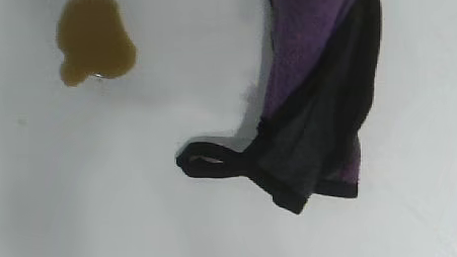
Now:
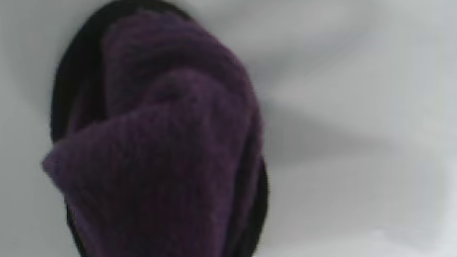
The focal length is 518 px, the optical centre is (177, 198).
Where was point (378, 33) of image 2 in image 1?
out of view
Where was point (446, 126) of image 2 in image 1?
out of view
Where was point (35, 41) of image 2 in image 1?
out of view
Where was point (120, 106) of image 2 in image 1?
out of view
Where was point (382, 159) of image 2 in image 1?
out of view
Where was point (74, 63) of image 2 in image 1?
out of view
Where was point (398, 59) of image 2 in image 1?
out of view
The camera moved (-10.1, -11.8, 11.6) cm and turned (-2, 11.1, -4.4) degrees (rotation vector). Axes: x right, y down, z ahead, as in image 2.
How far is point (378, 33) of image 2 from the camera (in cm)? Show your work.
Match in image 1: out of view, so can't triangulate
Depth by eye ≈ 12.1 cm
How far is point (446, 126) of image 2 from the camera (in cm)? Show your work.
Match in image 1: out of view, so can't triangulate
Depth by eye ≈ 12.6 cm
